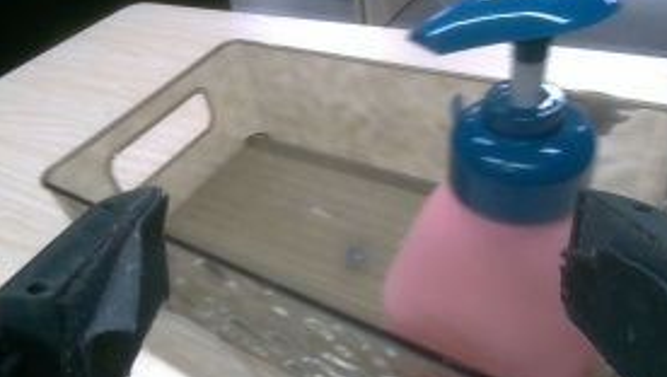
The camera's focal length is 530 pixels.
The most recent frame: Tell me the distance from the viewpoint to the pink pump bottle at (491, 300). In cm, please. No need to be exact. 14
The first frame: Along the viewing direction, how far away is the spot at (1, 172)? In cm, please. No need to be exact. 40
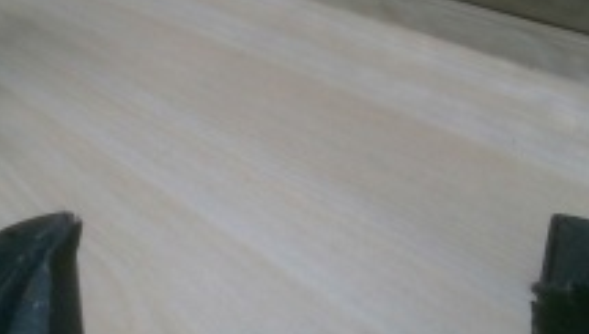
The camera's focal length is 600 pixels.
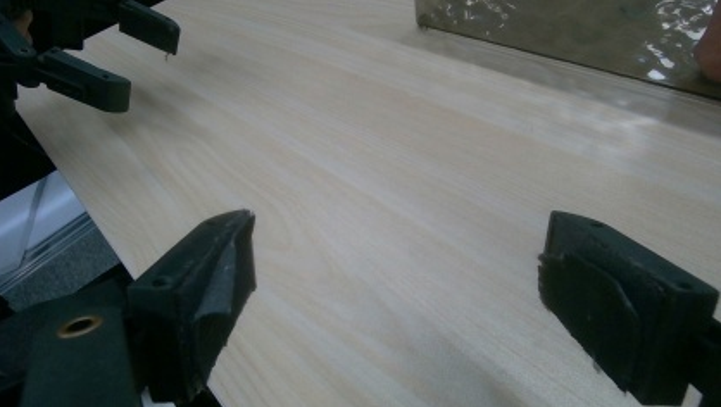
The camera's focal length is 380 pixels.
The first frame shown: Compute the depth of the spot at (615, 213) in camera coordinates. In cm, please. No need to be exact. 9
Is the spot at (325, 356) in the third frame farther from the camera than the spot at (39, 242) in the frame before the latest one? yes
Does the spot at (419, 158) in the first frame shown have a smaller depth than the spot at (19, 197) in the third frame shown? yes
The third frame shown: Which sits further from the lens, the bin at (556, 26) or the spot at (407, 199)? bin at (556, 26)
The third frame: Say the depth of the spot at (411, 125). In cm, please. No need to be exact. 23
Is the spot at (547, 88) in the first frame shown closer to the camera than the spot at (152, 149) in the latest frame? yes
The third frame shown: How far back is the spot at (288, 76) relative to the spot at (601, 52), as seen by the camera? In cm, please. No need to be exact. 7
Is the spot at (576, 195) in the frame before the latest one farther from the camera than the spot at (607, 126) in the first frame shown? no
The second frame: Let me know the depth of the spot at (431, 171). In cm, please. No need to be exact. 21
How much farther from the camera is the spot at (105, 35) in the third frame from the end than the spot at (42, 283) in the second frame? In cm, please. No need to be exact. 50
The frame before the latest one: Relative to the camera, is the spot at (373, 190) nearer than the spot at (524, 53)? yes
